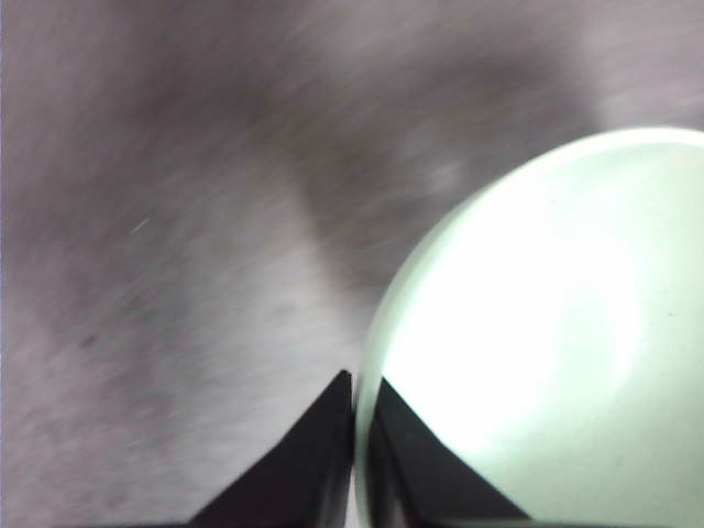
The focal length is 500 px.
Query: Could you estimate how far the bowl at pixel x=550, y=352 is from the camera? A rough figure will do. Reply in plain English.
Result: The bowl at pixel x=550, y=352 appears at a camera distance of 17 centimetres.
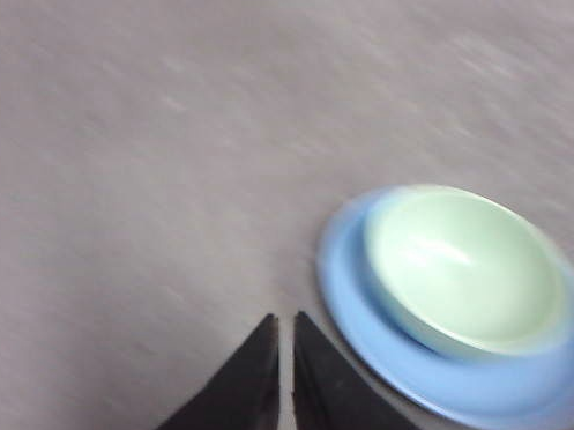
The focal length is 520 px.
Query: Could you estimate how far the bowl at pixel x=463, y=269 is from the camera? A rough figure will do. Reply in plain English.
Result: The bowl at pixel x=463, y=269 appears at a camera distance of 43 centimetres.
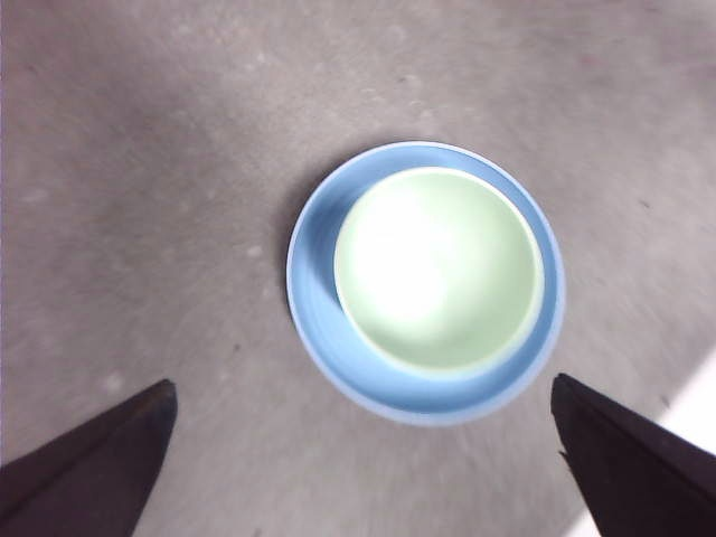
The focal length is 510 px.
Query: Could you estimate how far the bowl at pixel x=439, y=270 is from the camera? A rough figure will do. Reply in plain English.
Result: The bowl at pixel x=439, y=270 appears at a camera distance of 39 centimetres.
